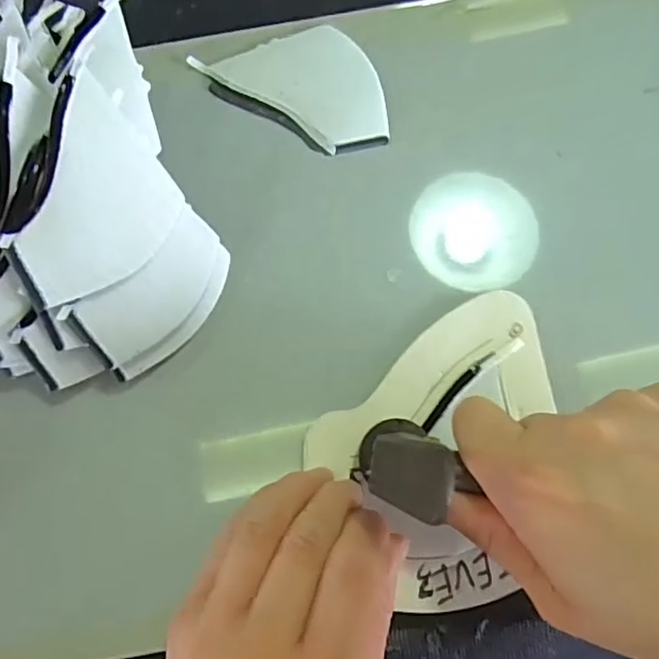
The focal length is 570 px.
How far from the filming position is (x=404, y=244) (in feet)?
0.885

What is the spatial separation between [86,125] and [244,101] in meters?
0.088

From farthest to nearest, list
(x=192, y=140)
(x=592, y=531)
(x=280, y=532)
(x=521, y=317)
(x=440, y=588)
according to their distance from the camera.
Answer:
(x=192, y=140) > (x=521, y=317) > (x=440, y=588) > (x=280, y=532) > (x=592, y=531)

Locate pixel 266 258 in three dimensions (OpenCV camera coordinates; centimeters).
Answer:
(-2.9, -3.3, 26.6)

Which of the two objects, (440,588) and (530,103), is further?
(530,103)

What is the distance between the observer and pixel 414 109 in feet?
0.946

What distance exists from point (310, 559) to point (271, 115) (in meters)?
0.209

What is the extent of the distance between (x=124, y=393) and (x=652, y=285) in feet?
0.776

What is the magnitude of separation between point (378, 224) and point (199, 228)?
0.273ft

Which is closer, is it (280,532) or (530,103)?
(280,532)

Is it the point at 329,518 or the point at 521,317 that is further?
the point at 521,317

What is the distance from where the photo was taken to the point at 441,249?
0.880ft

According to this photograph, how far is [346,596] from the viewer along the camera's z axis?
182mm

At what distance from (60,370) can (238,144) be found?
13.5cm

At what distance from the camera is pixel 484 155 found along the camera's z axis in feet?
0.929

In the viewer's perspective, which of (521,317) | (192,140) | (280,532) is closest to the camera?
(280,532)

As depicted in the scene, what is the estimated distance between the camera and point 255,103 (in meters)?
0.289

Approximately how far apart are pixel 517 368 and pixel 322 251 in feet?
0.335

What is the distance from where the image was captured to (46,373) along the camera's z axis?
9.54 inches

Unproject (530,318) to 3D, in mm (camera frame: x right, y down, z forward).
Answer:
(89, -5, 252)

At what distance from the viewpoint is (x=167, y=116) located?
28.3cm

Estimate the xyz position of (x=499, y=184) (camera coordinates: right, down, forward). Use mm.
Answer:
(82, -70, 277)

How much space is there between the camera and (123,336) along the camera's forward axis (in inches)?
9.42
